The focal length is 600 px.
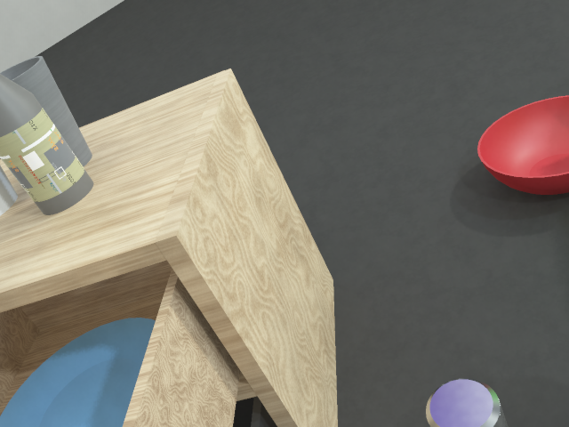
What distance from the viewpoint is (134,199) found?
0.479 meters

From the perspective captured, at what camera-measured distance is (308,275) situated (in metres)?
0.701

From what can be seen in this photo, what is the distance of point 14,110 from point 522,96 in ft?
2.651

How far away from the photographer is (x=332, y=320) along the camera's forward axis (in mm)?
741

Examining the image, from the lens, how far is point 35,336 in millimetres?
666

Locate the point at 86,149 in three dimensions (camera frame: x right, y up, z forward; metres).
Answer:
(-0.196, 0.064, 0.597)

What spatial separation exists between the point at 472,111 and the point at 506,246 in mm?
361

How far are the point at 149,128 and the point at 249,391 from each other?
27.7 cm

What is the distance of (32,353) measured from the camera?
2.114ft

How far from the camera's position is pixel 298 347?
22.86 inches

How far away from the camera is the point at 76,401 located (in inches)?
21.40

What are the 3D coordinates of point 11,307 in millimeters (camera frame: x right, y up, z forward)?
(-203, -70, 449)

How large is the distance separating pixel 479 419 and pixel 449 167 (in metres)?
0.555

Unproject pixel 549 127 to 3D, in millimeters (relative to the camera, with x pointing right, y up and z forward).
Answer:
(375, 121, 850)

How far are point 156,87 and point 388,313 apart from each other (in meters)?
1.412

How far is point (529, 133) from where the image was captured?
85.7cm

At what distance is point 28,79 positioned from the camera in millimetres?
533

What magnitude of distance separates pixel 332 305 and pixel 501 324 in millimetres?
210
